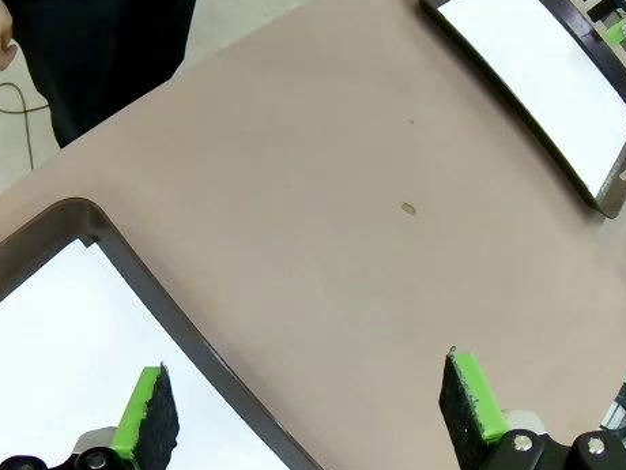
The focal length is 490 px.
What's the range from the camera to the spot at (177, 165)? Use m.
0.418 metres

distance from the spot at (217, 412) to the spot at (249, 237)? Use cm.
14.9 centimetres

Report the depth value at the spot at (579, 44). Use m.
0.649 metres

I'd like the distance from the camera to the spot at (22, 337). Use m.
0.336 metres

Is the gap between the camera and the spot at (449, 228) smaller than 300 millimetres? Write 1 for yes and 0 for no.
0

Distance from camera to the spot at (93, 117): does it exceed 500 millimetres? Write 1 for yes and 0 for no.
1

